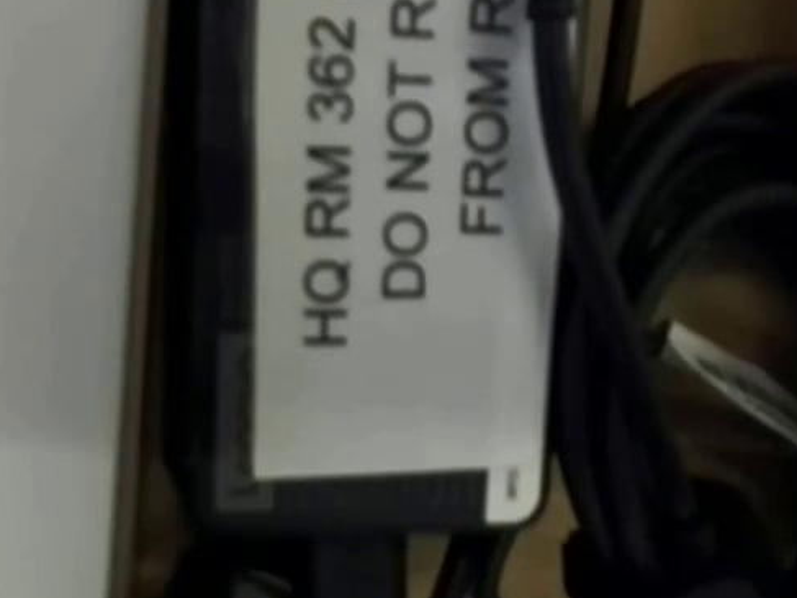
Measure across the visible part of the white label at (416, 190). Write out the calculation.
True size ≈ 4.0 cm
Edges: (255, 190), (553, 191)
Size in the image = √((553 − 255)² + (191 − 190)²) = 298 px
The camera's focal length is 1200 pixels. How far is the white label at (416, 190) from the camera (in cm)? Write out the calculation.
Depth = focal length × true size / size in the image = 1200 × 4.0 / 298 = 16.1 cm
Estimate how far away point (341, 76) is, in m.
0.155
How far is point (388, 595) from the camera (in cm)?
17.7
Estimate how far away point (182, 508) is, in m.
0.172
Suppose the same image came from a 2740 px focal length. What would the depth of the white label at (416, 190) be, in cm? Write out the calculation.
Depth = focal length × true size / size in the image = 2740 × 4.0 / 298 = 36.8 cm
